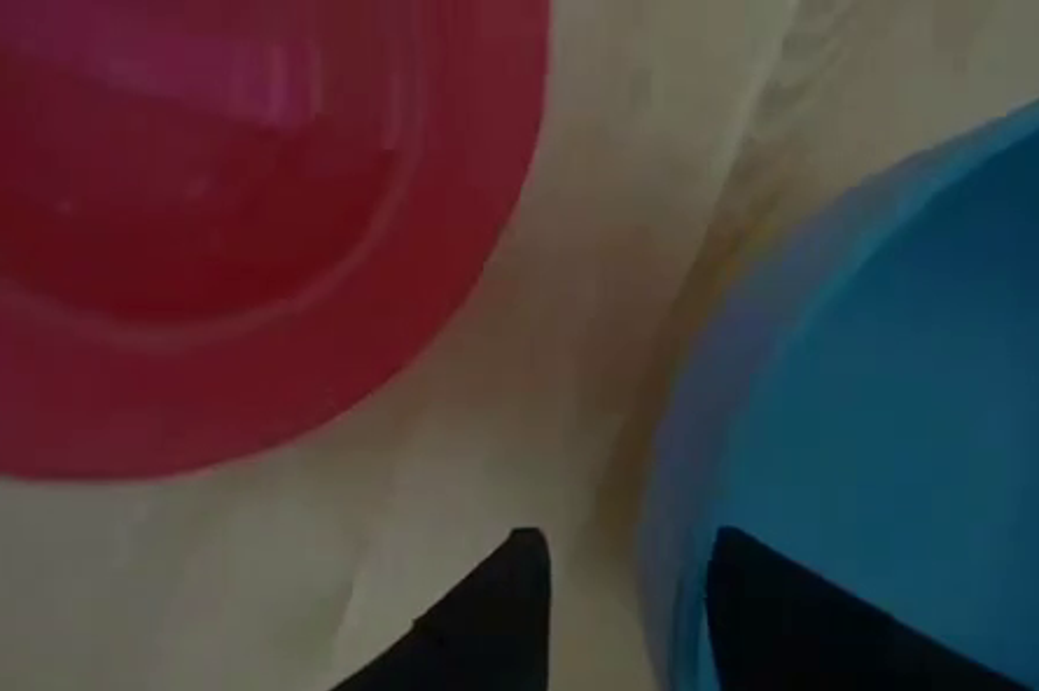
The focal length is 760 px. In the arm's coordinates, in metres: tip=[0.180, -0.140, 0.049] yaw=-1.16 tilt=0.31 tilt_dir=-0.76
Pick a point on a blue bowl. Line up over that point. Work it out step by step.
Blue bowl: pixel (1026, 400)
Where the gripper would land: (532, 455)
Gap right in the image ≈ 0.100 m
Gap up in the image ≈ 0.012 m
Image right, in the arm's axes = (cos(yaw), sin(yaw)) = (cos(-1.16), sin(-1.16)) = (0.399, -0.917)
Image up, in the arm's axes = (-sin(yaw), cos(yaw)) = (0.917, 0.399)
Move = gap right × image right + gap up × image up = 0.100 × (0.399, -0.917) + 0.012 × (0.917, 0.399) = (0.051, -0.087) m
Target = tip + move = (0.180, -0.140) + (0.051, -0.087) = (0.231, -0.227) m
Distance to move = √(0.051² + (-0.087)²) = 0.101 m
Already lined up (within 0.02 m)? 0.101 ≥ 0.02, so no
